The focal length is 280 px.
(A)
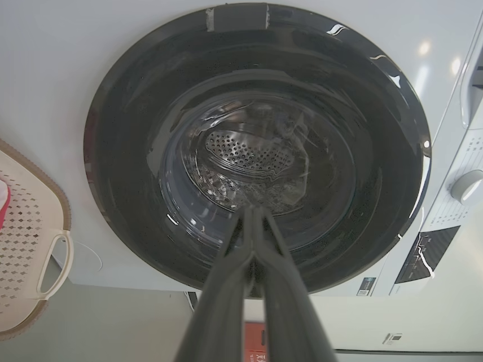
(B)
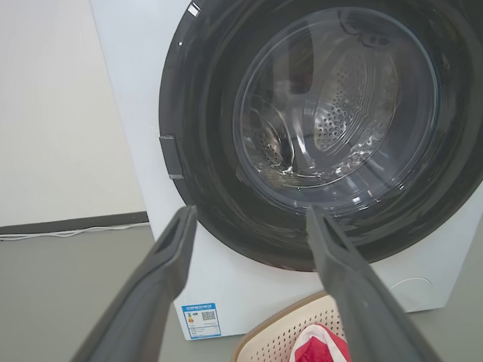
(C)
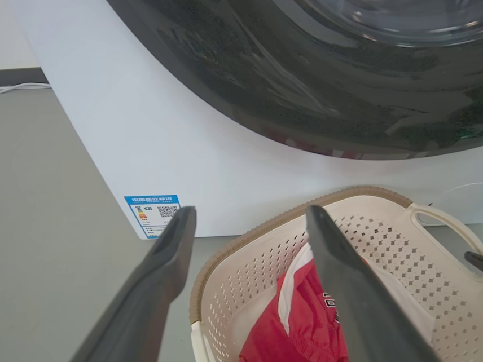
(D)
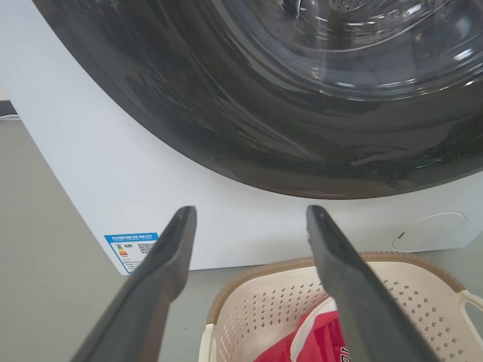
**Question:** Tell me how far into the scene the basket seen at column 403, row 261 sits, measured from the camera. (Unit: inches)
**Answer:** approx. 13.1 inches

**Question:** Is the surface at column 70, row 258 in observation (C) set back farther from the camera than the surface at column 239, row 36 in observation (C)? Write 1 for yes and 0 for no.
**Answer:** 1

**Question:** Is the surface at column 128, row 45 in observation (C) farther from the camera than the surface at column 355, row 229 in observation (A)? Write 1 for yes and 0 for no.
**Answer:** 0

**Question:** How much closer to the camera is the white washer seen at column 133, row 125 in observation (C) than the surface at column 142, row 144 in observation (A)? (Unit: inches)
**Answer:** 4.0 inches

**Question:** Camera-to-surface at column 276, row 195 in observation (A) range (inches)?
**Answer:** approx. 19.3 inches

